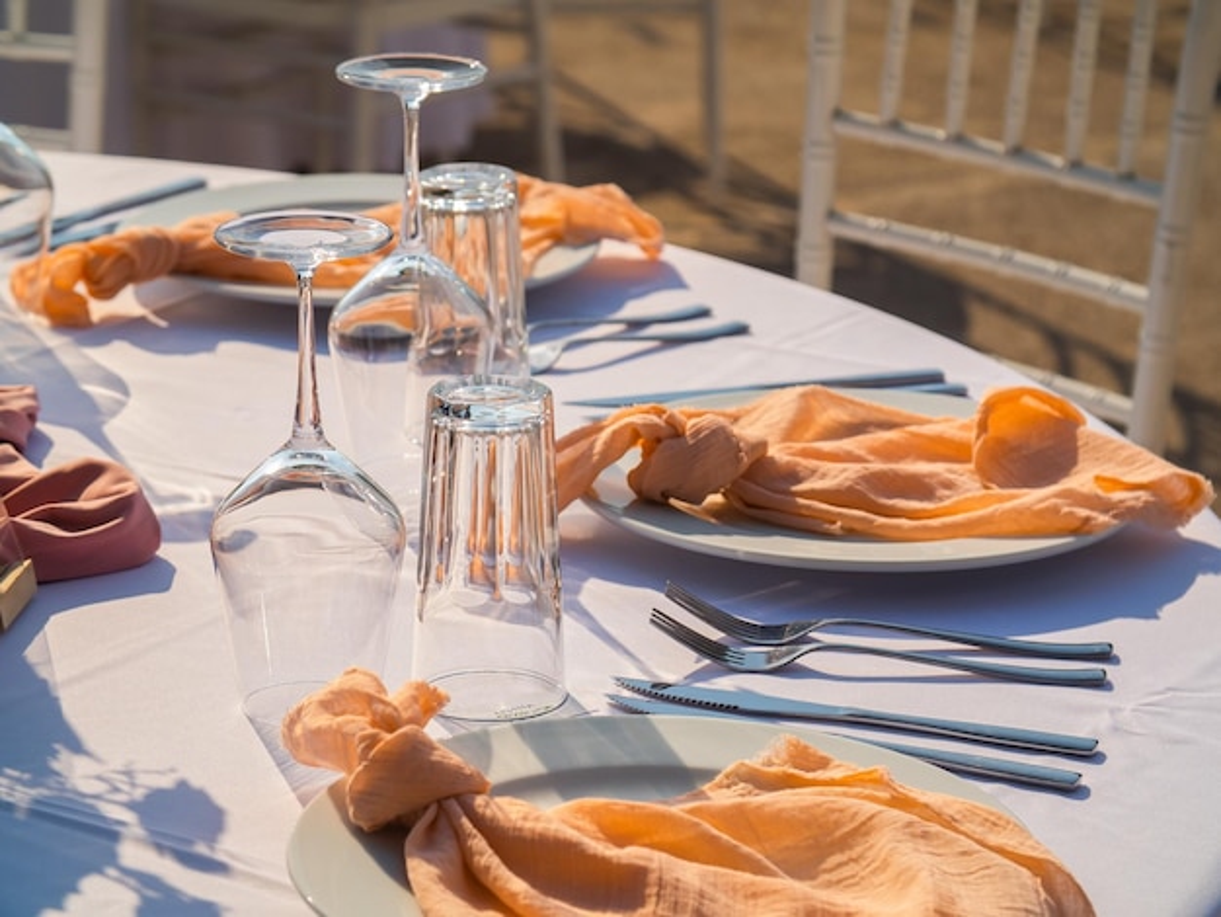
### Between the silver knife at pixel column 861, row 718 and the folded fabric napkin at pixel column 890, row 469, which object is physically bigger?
the folded fabric napkin

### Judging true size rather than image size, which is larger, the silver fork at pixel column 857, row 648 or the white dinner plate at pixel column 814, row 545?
the white dinner plate

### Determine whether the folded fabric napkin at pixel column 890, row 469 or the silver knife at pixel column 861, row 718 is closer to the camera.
the silver knife

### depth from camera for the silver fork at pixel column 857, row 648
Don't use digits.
four feet

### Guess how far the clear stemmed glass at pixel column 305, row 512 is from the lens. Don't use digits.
four feet

